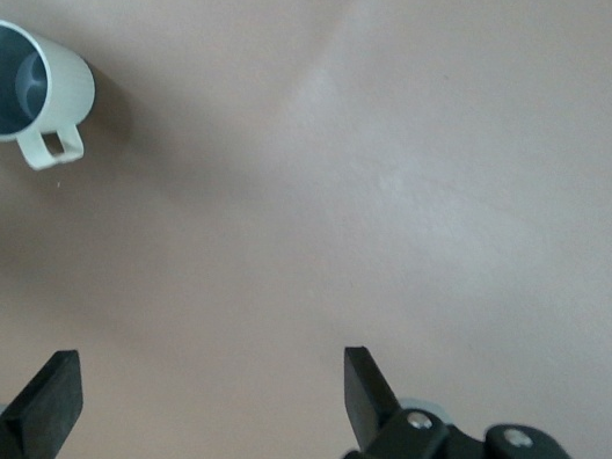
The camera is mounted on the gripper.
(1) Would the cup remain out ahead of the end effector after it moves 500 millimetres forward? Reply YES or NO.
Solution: NO
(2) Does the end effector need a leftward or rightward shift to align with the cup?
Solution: Compared with the jaws, the cup is off to the left.
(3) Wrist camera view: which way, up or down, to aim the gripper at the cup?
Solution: To point straight at the cup, the robot's hand shifts in its camera picture up.
